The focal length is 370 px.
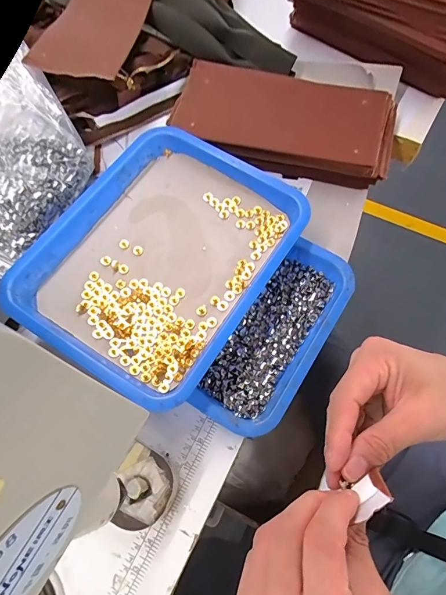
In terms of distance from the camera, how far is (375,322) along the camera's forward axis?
1415 mm

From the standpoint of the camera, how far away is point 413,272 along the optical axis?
128.6 centimetres

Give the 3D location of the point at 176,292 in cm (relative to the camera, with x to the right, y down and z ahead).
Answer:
(-4.9, -0.2, 39.9)

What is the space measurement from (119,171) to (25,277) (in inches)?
6.07

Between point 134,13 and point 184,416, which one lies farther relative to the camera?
point 134,13

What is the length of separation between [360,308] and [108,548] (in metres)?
1.269

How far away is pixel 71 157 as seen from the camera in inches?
18.26

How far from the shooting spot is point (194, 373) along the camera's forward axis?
33.9 centimetres

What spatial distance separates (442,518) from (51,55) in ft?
2.356

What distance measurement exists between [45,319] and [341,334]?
1284mm

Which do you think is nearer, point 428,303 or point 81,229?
point 81,229

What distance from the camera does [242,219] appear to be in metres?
0.435

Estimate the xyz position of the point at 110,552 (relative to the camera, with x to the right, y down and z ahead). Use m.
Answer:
(-0.106, 0.241, 0.324)

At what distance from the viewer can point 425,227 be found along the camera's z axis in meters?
1.246

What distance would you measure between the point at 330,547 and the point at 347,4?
23.32 inches

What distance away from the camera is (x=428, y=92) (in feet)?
1.730

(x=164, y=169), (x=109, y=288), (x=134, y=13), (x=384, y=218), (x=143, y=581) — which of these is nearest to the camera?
(x=143, y=581)

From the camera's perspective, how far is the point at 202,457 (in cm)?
36.0

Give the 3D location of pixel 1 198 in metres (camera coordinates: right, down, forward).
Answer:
(-0.243, -0.105, 0.433)

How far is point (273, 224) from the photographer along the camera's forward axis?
0.429m

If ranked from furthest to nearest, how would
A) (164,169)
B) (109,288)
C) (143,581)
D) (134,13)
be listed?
(134,13) → (164,169) → (109,288) → (143,581)

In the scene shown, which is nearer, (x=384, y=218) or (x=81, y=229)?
(x=81, y=229)

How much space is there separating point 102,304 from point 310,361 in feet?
0.736
